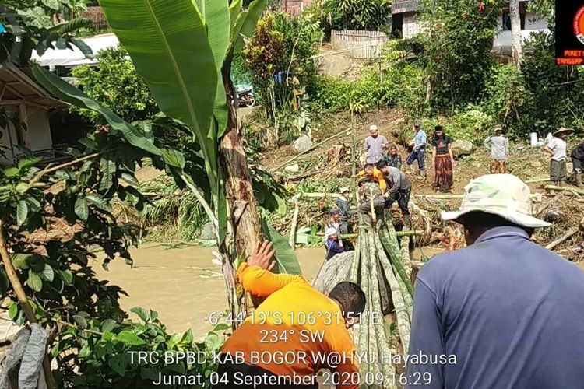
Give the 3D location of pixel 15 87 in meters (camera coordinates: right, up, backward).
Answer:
(-6.77, 2.62, -13.98)

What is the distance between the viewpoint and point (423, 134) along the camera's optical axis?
1330 centimetres

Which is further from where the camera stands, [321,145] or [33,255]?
[321,145]

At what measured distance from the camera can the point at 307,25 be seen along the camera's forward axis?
19234 mm

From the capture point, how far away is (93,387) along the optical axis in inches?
128

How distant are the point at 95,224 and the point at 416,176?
36.0 feet

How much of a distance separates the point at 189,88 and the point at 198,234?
9.17 metres

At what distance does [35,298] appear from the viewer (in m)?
2.88

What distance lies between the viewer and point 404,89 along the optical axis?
18578mm

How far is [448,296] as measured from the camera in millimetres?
1829

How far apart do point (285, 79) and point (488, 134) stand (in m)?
6.78

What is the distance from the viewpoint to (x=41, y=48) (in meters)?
2.88

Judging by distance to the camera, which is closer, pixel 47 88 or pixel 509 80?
pixel 47 88

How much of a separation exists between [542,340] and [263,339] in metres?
1.16

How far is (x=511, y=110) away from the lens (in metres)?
15.7

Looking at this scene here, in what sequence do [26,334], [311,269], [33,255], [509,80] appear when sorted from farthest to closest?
[509,80] > [311,269] > [33,255] > [26,334]

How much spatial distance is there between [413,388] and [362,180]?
8421 mm

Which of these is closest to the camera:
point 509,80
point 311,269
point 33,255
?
point 33,255

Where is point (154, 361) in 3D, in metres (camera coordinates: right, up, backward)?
(-0.80, -0.97, -3.33)

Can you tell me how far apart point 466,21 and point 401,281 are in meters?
12.3

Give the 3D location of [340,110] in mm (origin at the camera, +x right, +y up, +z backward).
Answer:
(1665, 2864, -19516)

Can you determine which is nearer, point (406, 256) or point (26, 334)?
point (26, 334)

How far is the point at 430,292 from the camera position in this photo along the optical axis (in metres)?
1.86
